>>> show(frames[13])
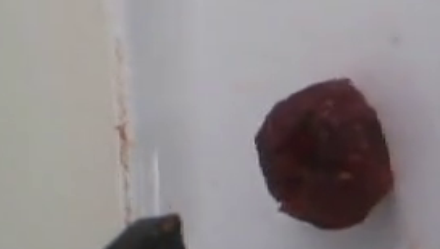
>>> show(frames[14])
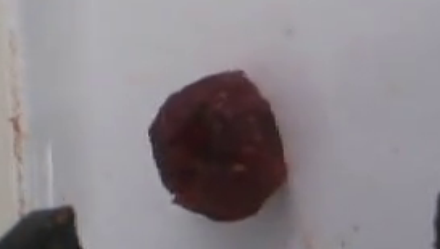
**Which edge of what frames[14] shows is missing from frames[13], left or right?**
right

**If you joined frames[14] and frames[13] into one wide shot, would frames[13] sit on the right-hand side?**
no

